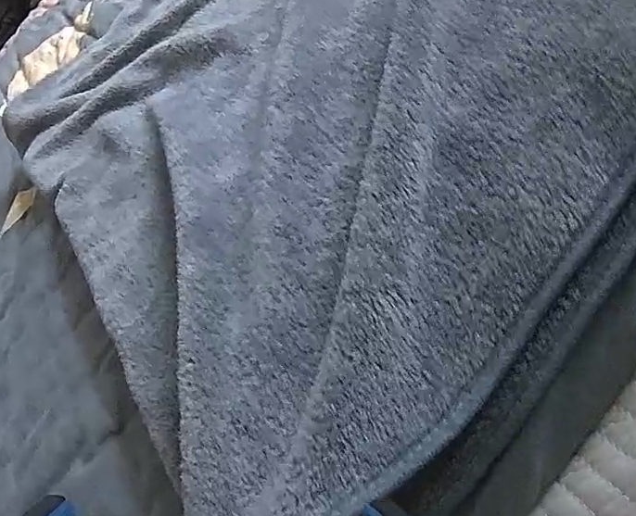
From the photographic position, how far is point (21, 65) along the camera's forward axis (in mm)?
1013

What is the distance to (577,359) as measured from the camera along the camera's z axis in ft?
0.685

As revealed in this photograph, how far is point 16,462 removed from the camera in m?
0.355

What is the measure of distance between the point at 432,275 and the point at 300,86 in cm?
15.5

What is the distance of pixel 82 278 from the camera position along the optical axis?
0.420 meters

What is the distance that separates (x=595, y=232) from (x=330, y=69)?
0.178 metres

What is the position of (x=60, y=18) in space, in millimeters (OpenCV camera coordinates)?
(-414, -413, 1060)

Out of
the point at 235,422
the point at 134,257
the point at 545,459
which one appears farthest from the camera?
the point at 134,257

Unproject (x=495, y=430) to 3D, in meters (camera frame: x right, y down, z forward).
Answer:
(0.056, 0.052, 0.208)

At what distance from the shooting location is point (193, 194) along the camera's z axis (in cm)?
35.1

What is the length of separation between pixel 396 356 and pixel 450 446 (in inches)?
1.34

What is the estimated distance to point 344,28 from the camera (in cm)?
35.8

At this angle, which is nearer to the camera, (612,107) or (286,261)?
(612,107)

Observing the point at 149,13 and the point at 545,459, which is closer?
the point at 545,459

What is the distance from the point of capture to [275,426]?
242 mm

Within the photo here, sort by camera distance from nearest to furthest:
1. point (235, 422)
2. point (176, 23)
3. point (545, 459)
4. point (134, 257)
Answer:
point (545, 459) → point (235, 422) → point (134, 257) → point (176, 23)

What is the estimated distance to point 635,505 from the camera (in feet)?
0.608

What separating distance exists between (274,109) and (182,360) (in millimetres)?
138

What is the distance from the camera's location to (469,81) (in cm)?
27.1

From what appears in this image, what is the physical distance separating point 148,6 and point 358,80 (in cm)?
40.1

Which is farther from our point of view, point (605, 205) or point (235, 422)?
point (235, 422)

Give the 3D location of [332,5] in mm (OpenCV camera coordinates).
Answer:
(12, -146, 383)

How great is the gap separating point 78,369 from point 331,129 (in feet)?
0.626
